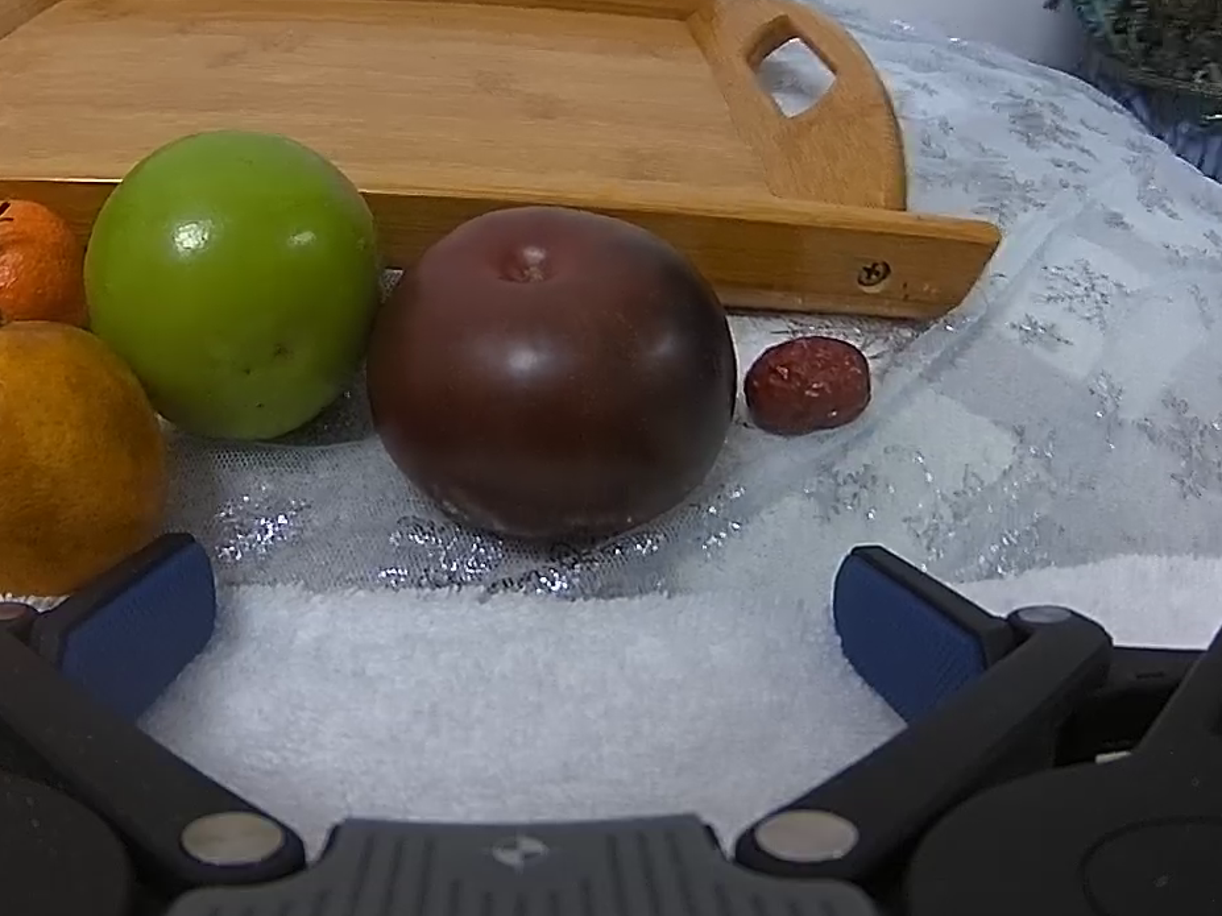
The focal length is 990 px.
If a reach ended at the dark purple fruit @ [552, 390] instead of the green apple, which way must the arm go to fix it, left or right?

left

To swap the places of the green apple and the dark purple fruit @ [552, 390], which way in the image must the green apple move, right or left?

right

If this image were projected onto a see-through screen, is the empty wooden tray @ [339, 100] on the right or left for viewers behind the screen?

right

